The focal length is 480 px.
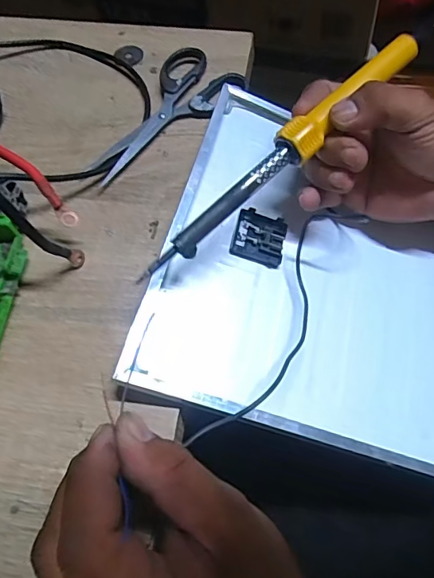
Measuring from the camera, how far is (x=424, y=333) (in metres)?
0.350

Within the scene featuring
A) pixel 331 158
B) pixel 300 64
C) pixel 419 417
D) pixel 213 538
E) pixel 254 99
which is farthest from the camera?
pixel 300 64

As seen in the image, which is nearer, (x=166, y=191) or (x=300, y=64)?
(x=166, y=191)

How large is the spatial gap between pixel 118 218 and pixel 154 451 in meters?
0.182

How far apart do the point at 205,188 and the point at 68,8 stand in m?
0.465

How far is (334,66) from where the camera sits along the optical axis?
578 millimetres

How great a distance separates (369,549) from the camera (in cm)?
33.6

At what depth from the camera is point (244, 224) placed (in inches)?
12.92

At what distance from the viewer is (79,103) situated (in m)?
0.393

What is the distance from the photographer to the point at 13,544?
26.7cm

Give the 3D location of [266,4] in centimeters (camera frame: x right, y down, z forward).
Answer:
(5.8, -33.8, 53.1)

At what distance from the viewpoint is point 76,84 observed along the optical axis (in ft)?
1.318

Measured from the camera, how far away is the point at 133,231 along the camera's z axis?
336 mm

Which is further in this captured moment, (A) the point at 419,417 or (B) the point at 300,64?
(B) the point at 300,64

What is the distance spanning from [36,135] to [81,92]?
56 millimetres

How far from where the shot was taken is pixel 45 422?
290 millimetres

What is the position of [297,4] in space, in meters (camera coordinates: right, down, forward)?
(0.094, -0.335, 0.524)

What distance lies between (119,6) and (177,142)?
363 millimetres

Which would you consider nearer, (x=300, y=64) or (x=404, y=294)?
(x=404, y=294)

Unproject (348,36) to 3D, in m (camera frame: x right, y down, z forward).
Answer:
(0.159, -0.308, 0.541)

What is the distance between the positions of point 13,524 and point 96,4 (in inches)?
23.90

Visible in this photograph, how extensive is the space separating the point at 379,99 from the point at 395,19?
0.775m

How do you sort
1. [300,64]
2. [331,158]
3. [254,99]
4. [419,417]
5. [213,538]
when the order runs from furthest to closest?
[300,64], [254,99], [419,417], [331,158], [213,538]
